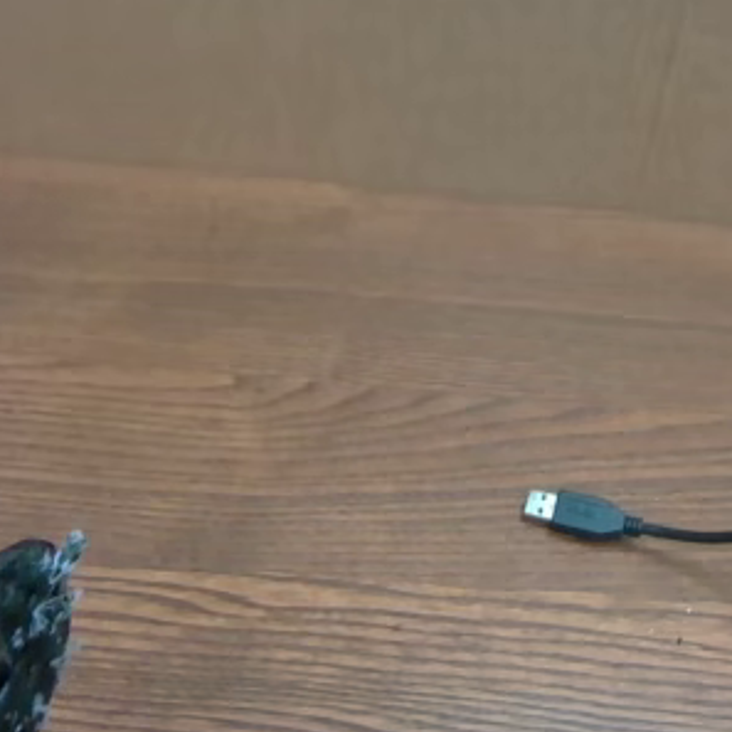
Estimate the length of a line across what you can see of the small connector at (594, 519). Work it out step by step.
Actual size ~ 4.7 cm
Endpoints: (527, 497), (637, 534)
Size in the image = sqrt((637 - 527)**2 + (534 - 497)**2) = 116 px
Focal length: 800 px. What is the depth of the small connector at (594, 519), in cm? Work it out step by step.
Distance = focal length * actual size / size in the image = 800 * 4.7 / 116 = 32.4 cm
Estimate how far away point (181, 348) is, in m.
0.413
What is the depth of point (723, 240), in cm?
60.2
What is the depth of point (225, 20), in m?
0.556
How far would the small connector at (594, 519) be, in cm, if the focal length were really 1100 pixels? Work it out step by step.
Distance = focal length * actual size / size in the image = 1100 * 4.7 / 116 = 44.6 cm
